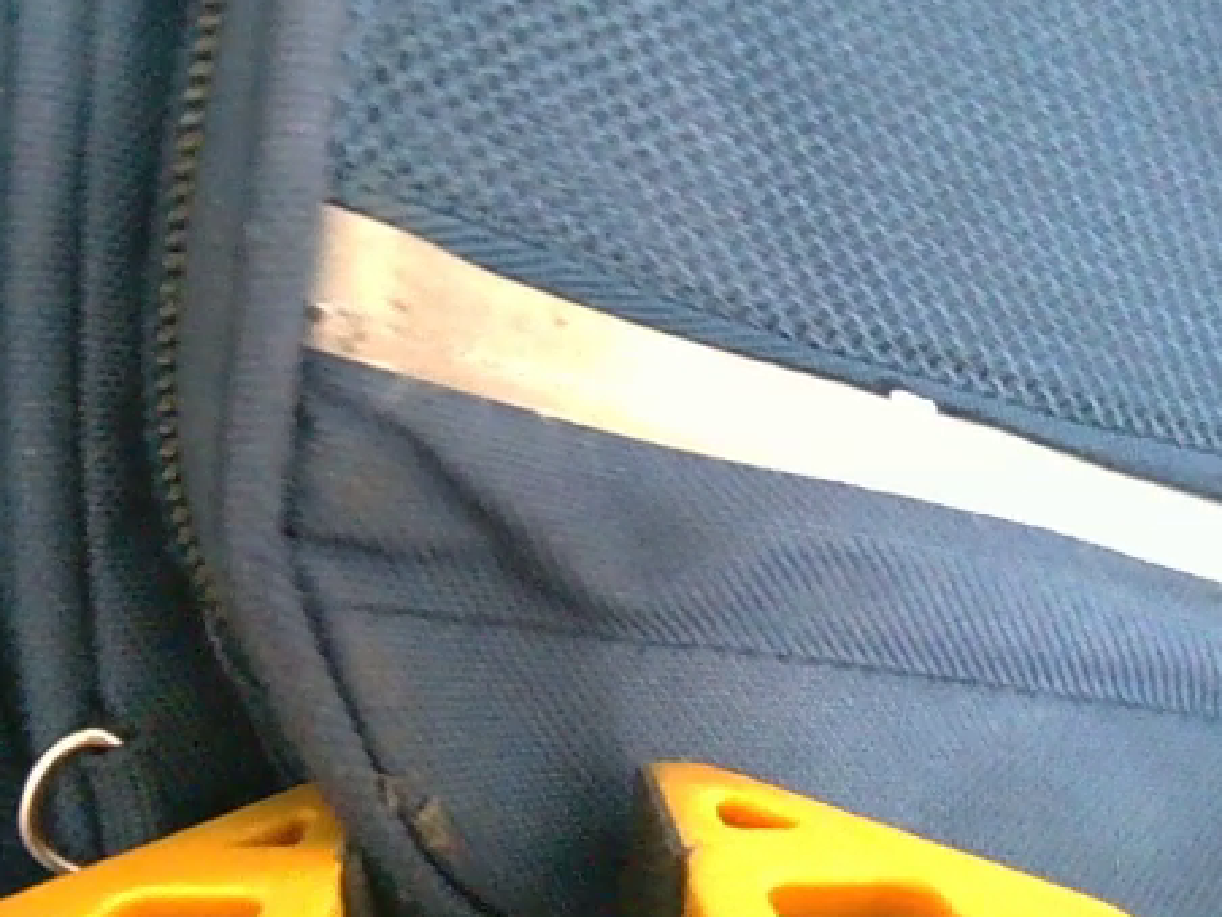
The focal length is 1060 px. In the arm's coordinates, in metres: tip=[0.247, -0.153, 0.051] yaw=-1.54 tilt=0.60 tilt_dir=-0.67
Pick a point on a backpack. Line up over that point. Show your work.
Backpack: at (450, 304)
Spot straight below the gripper: (520, 831)
Offset right in the image ≈ -0.011 m
Offset up in the image ≈ 0.044 m
Image right, in the arm's axes = (cos(yaw), sin(yaw)) = (cos(-1.54), sin(-1.54)) = (0.031, -1.000)
Image up, in the arm's axes = (-sin(yaw), cos(yaw)) = (1.000, 0.031)
Move = offset right * image right + offset up * image up = -0.011 * (0.031, -1.000) + 0.044 * (1.000, 0.031) = (0.044, 0.012) m
New position = tip + move = (0.247, -0.153) + (0.044, 0.012) = (0.291, -0.141) m
Length of the move = sqrt(0.044^2 + 0.012^2) = 0.046 m
Lined up before moving (within 0.02 m)? 0.046 >= 0.02, so no
